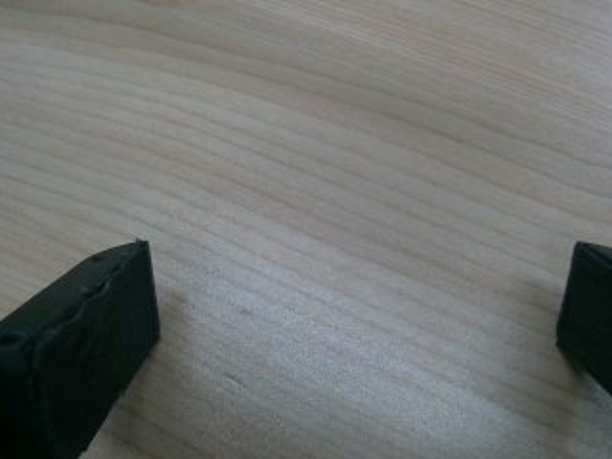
Camera distance of the point at (173, 394)? Report lengths in mm. Just the number.
Answer:
92
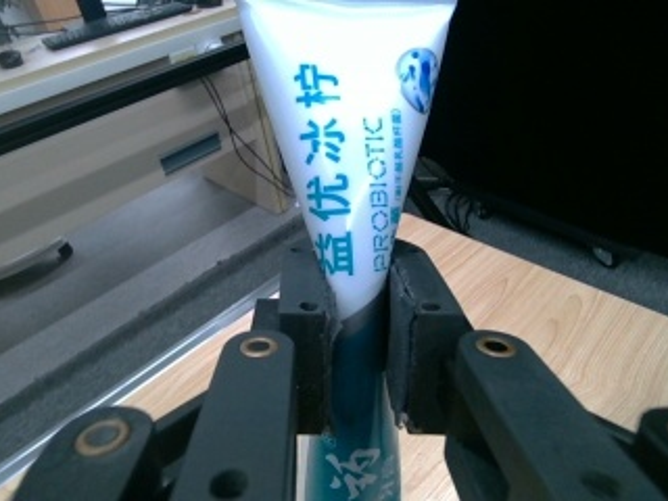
Camera distance of the point at (38, 195)? Report lengths in mm. Just the number.
Answer:
1137
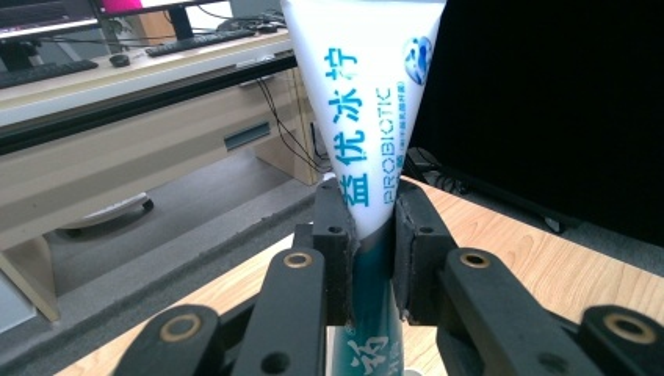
Camera distance of the point at (191, 229)? Report lengths in mm. Just the number.
Answer:
1560
